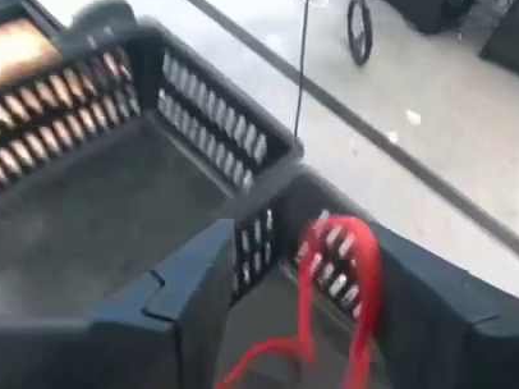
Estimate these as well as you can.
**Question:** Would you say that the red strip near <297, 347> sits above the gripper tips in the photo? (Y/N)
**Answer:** N

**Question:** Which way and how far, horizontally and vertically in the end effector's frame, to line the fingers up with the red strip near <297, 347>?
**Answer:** 0.4 cm right; 7.7 cm down

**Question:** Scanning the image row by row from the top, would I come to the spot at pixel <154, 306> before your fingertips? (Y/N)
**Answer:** N

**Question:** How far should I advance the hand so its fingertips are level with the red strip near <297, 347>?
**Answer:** approximately 4.0 cm

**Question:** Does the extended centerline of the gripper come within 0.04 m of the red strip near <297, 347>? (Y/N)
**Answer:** N

